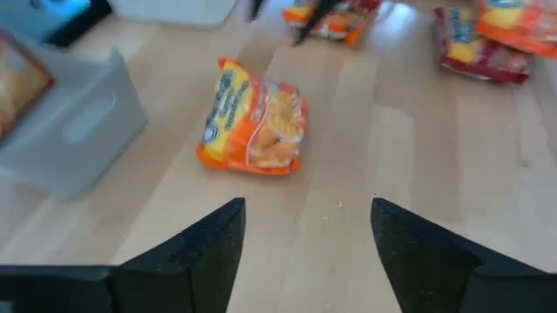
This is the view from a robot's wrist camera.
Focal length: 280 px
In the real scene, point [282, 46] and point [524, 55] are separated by 11.5 inches, point to point.
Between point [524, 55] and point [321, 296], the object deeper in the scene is point [524, 55].
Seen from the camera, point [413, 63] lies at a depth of 14.8 inches.
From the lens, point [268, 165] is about 10.2 inches away.
